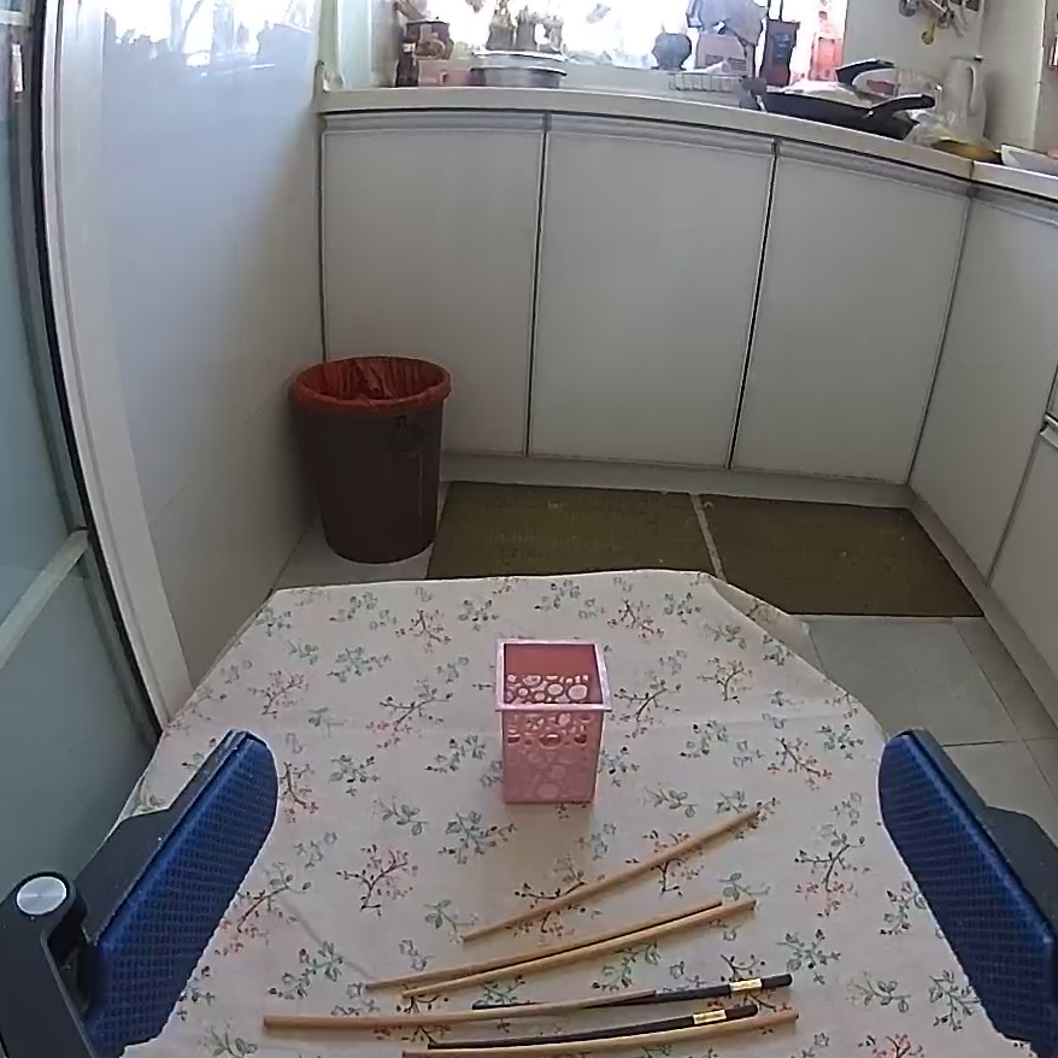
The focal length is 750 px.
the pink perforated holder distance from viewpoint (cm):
50
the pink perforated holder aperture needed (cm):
7
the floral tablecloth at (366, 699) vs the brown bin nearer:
floral tablecloth
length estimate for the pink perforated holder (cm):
12
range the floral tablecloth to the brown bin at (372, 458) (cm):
61
